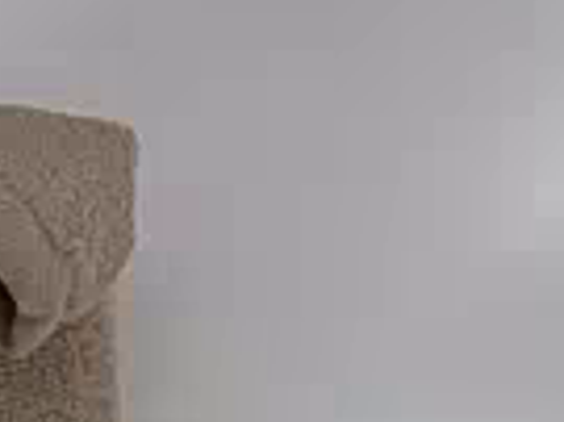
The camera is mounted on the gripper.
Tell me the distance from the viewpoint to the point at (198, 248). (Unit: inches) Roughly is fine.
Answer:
14
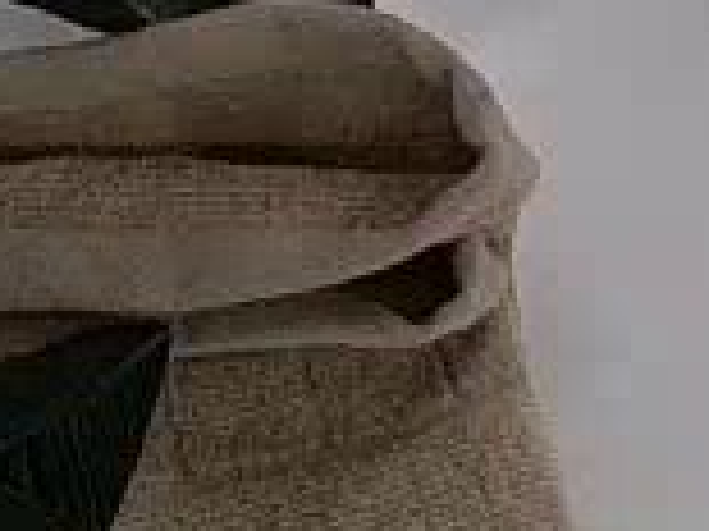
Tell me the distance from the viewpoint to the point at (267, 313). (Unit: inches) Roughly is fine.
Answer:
10
